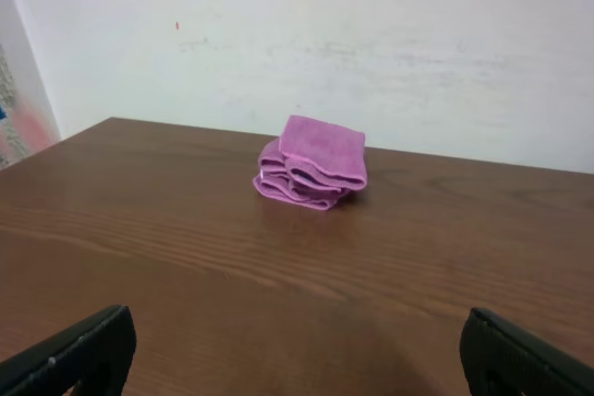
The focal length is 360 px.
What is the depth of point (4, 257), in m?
0.366
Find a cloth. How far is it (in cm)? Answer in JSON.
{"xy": [310, 174], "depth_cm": 41.1}
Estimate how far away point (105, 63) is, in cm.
70.9
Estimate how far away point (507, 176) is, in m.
0.538
